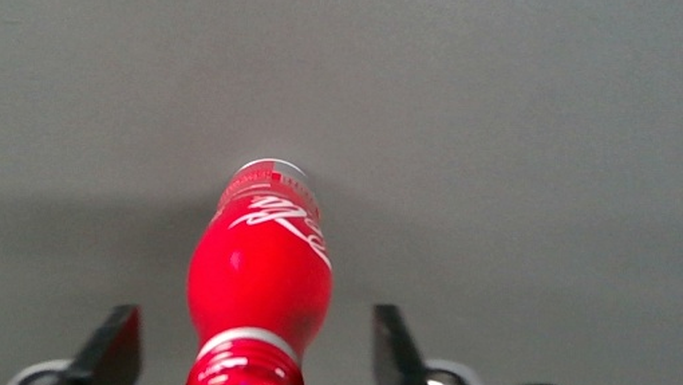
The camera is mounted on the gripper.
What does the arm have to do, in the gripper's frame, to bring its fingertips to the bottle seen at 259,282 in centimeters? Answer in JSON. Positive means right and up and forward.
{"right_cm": 0.4, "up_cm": 1.7, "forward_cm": -1.0}

